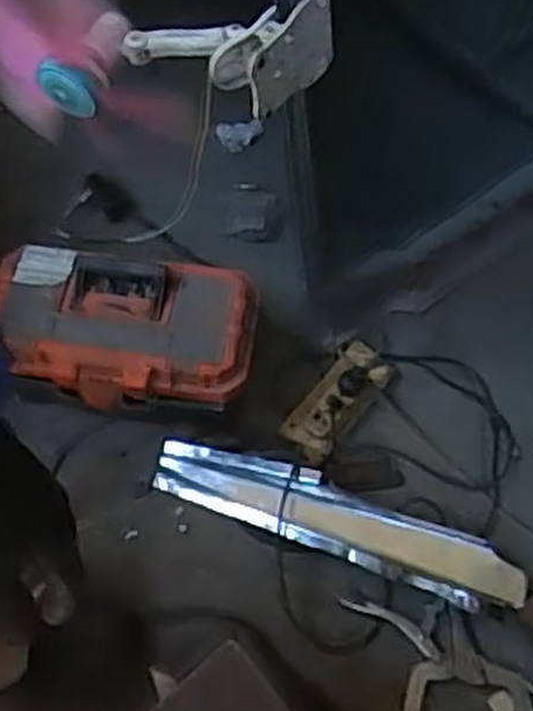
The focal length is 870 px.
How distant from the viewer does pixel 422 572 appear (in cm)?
120.2

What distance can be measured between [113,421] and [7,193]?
48.7 cm

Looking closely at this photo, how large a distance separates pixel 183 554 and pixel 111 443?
190 millimetres

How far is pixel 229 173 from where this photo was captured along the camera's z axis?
1.594 m

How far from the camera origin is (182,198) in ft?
4.703

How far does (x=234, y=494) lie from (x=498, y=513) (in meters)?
0.376

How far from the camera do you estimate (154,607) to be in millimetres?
1278

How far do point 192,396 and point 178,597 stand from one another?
0.931ft

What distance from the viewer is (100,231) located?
1.488 metres

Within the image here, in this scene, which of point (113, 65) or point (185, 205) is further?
point (185, 205)

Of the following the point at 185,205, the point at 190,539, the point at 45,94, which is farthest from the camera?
the point at 185,205

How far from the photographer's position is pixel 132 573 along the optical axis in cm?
129.0

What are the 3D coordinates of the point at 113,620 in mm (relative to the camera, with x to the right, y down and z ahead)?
(-195, 327, 1165)

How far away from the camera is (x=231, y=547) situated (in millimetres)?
1290

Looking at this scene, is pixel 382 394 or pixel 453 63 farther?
pixel 382 394

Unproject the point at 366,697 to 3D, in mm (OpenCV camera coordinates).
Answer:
(126, 431, 1217)

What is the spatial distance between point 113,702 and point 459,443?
23.38 inches

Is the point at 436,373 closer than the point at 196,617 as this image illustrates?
No

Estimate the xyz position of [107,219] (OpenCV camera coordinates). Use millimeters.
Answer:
(-279, -238, 1500)

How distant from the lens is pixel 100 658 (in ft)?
3.795

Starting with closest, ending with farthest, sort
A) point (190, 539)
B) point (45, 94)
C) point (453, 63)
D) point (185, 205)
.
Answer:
1. point (45, 94)
2. point (453, 63)
3. point (190, 539)
4. point (185, 205)

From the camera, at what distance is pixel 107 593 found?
128.3cm

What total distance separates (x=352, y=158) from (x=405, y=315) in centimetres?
33.0
